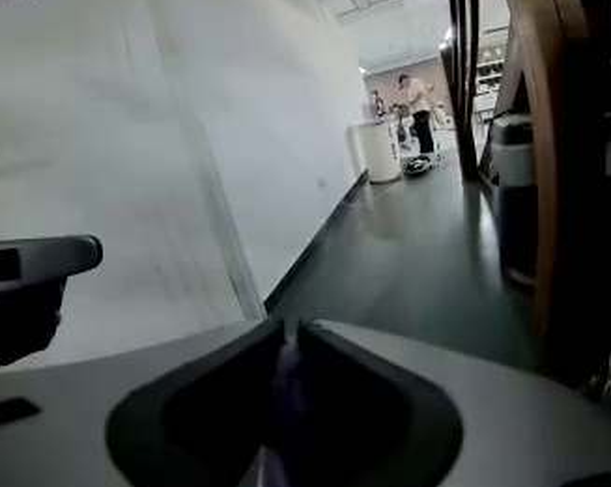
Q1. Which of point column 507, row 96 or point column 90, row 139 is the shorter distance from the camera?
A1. Point column 90, row 139

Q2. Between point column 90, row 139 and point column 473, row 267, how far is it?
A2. 169.3 cm

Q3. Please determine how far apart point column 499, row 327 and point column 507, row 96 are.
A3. 109.6 cm

